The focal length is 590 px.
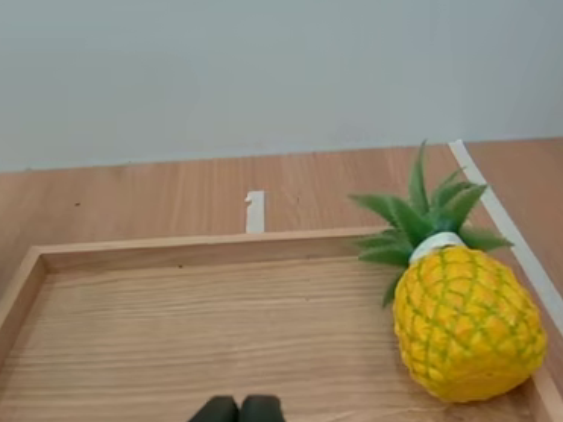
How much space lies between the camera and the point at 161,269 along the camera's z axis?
1.141 feet

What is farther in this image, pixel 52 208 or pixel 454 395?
pixel 52 208

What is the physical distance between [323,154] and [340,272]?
0.170m

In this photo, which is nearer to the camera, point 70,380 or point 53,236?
point 70,380

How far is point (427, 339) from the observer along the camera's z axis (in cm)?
22.6

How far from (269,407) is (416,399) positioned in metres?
0.163

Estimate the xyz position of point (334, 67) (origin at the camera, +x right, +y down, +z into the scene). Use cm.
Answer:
(4.0, -10.7, 45.1)

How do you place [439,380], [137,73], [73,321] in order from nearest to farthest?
[439,380], [73,321], [137,73]

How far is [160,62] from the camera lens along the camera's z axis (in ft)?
1.465

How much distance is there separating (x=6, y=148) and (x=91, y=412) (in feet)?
0.956

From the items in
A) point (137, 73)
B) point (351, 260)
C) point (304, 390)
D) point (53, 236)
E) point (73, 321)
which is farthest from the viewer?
point (137, 73)

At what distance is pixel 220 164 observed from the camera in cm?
47.8

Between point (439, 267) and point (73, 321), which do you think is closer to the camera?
point (439, 267)

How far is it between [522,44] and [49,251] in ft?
1.189

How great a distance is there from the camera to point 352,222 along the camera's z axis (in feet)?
1.294

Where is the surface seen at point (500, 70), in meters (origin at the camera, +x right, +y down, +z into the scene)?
(0.168, -0.107, 0.454)

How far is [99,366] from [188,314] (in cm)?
5.2

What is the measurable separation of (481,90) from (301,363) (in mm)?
290

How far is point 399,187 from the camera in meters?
0.431

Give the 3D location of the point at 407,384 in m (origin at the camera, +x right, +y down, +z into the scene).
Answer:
(0.057, 0.079, 0.260)

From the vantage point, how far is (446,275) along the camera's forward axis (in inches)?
9.30

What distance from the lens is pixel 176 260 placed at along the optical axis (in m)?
0.346

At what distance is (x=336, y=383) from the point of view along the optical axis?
0.264 meters
